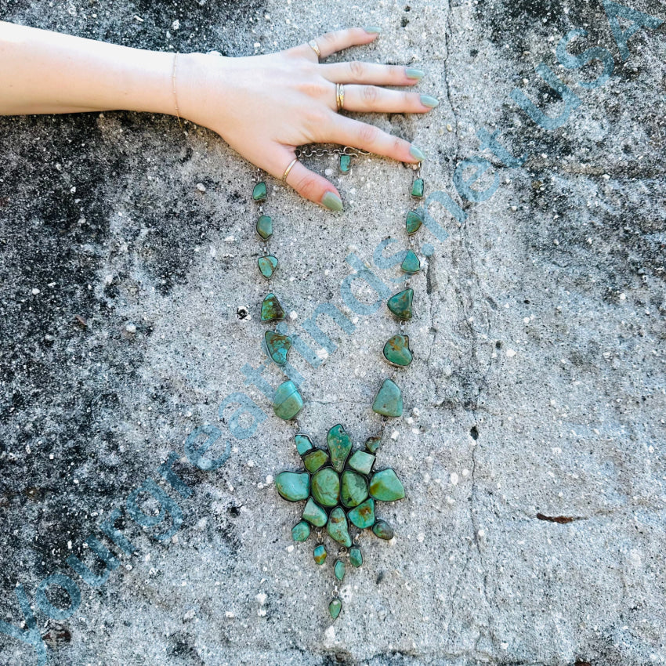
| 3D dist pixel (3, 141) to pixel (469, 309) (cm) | 36 |
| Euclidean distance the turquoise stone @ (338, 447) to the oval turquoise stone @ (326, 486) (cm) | 3 |
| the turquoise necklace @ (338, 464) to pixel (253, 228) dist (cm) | 18 |
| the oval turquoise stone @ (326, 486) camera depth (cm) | 52 |
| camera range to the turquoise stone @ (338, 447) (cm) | 53 |
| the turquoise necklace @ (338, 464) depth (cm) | 53 |
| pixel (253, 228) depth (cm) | 57 |
